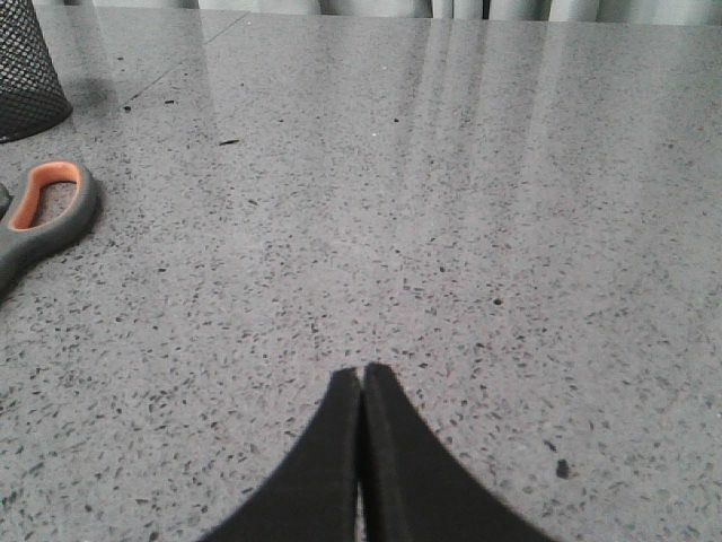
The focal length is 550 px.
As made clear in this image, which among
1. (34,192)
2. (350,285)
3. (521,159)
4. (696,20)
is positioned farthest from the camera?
(696,20)

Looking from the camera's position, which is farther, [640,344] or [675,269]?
[675,269]

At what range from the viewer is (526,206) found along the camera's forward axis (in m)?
0.262

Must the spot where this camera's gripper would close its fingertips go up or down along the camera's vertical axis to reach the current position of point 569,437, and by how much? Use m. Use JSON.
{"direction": "down", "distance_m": 0.019}

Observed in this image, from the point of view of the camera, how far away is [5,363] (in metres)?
0.184

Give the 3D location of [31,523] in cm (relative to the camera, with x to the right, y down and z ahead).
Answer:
(-8.4, 6.7, 14.0)

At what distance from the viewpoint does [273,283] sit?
0.216 meters

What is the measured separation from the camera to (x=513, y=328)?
7.69 inches

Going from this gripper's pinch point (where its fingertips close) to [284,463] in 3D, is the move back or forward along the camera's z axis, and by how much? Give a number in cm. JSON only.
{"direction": "back", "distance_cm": 3.9}

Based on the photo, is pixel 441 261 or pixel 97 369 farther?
pixel 441 261

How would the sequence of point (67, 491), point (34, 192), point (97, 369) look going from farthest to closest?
point (34, 192)
point (97, 369)
point (67, 491)

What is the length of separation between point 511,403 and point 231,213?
153 millimetres

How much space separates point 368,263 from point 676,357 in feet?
0.374

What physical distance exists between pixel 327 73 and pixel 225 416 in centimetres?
31.4

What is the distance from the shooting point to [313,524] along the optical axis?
64 mm

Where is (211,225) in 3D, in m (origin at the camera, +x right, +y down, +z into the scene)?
(-0.070, -0.015, 0.251)

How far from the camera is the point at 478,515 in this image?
0.065 m

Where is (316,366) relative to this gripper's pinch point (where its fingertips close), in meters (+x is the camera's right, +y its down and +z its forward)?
(-0.017, 0.003, 0.064)

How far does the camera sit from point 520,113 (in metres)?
0.355

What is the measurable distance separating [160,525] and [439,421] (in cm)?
7.9

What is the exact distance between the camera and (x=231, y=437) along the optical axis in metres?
0.160

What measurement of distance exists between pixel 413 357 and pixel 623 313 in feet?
0.264

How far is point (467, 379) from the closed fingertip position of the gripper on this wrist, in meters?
0.068

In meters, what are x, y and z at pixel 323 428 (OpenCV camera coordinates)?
(-0.007, 0.027, 0.088)

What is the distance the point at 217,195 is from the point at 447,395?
0.158m

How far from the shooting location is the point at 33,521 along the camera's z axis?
140 millimetres

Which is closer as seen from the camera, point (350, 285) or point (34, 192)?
point (350, 285)
